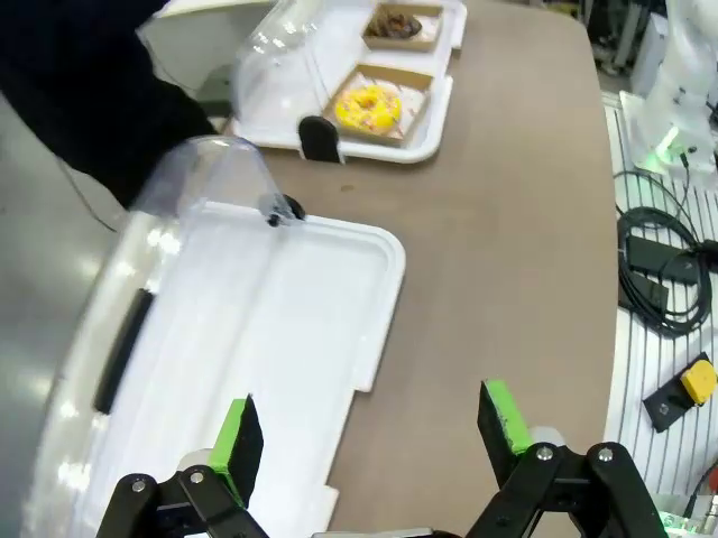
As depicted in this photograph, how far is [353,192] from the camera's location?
513 mm

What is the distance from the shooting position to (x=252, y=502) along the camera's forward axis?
1.172 ft

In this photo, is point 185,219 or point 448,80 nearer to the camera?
point 185,219

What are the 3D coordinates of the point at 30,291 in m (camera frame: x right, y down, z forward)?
(-1.811, 0.100, 1.730)

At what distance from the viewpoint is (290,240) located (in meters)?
0.48

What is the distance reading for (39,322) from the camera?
163.3 centimetres

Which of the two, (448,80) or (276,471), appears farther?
(448,80)

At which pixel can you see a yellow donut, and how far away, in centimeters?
(369, 107), 54.7 centimeters

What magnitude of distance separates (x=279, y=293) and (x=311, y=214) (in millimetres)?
112

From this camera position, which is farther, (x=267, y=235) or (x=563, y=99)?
(x=563, y=99)

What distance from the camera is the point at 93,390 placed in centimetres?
24.1

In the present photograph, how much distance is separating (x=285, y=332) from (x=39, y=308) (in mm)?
2025

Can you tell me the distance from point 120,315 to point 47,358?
189.0 cm

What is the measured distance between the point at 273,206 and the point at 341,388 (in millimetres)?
212

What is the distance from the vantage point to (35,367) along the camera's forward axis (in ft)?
5.01

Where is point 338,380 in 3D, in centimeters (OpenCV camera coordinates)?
(-2.0, 10.9, 40.4)

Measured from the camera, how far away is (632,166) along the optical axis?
64.6 cm

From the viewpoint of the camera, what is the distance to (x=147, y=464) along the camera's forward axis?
0.38 metres
